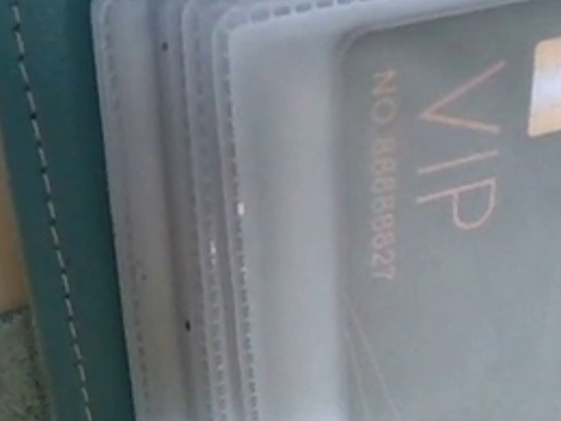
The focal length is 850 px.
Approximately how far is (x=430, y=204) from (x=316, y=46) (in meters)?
0.024

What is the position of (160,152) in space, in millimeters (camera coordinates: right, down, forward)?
(-12, -6, 83)

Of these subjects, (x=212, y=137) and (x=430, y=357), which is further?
(x=430, y=357)

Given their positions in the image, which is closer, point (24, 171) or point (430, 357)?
point (24, 171)

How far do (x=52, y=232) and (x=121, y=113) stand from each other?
0.015m

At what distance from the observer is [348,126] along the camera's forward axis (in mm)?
85

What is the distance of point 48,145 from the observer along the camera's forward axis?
0.082 meters

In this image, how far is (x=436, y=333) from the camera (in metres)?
0.102

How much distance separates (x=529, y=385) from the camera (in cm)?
11.4

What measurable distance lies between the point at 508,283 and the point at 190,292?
0.130 feet

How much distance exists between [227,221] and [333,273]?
0.047 feet

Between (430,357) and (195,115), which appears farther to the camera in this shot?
(430,357)

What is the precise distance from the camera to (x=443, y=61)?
0.087m

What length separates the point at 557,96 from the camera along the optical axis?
0.095 m

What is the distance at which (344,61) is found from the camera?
82mm

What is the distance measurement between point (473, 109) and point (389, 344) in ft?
0.094

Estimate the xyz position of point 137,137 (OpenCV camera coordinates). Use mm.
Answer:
(-14, -7, 82)

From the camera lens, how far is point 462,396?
4.28 inches

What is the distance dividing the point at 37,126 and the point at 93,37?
1.0 cm

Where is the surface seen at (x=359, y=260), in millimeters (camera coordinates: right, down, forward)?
(8, 5, 92)

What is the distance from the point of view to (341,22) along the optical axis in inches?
3.16
